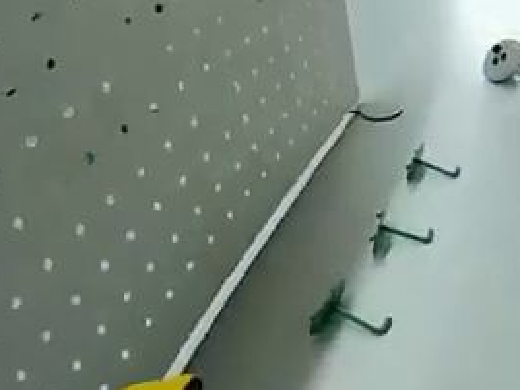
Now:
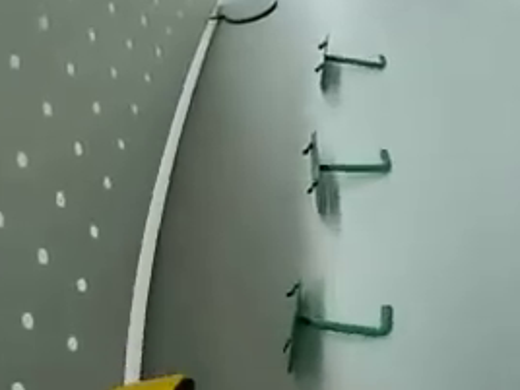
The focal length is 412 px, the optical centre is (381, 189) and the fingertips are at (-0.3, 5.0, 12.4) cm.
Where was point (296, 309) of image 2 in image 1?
[331, 298]
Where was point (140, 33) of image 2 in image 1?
[273, 95]
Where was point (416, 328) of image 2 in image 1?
[410, 336]
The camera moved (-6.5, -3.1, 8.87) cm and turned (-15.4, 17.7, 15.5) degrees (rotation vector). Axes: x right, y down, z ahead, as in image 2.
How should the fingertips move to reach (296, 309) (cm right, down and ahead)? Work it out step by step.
In image 1: (331, 298)
Lens distortion: small
Corrected for the turn = (331, 298) rotated by (15.4, -17.7, -15.5) degrees = (216, 217)
Shift in y = 217 - 309 = -92 px
Pixels from centre = 217 - 189 = 28 px
Depth = (focal length * move down - pixels from centre * move ahead) / shift = (412 * (-3.1) - 28 * 8.87) / (-92) = (-1277.2 - 248.36) / (-92) = -1525.56 / (-92) = 16.6 cm
Right of the camera: about -3.6 cm
Down from the camera: about 5.1 cm
From the fingertips = (right, down, depth) - fingertips = (-3.6, 5.1, 16.6) - (-0.3, 5.0, 12.4) = (-3.3, 0.1, 4.2) cm
Between the fingers? no
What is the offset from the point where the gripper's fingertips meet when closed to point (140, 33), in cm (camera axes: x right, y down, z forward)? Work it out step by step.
In image 1: (273, 95)
Lens distortion: too large to triangulate
Depth: about 19.9 cm
Right of the camera: about -14.2 cm
Down from the camera: about -9.1 cm
From the fingertips = (right, down, depth) - fingertips = (-14.2, -9.1, 19.9) - (-0.3, 5.0, 12.4) = (-13.9, -14.1, 7.5) cm
Between the fingers? no
